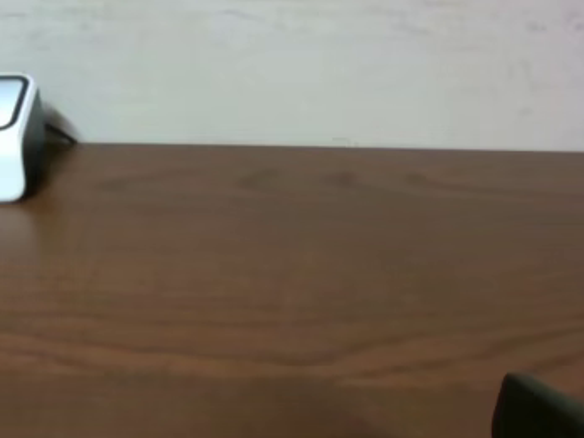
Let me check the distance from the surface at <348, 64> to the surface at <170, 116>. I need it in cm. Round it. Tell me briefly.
Going straight from the surface at <348, 64> to the surface at <170, 116> covers 19cm.
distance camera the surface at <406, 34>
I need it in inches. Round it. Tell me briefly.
The surface at <406, 34> is at a depth of 22in.
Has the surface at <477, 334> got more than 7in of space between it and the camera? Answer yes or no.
Yes.
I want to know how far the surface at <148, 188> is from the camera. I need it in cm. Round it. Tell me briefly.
In camera coordinates, the surface at <148, 188> has a depth of 51cm.
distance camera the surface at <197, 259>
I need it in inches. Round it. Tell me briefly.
The z-distance from the camera to the surface at <197, 259> is 16in.
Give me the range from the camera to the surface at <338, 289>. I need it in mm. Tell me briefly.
The distance from the camera to the surface at <338, 289> is 394mm.
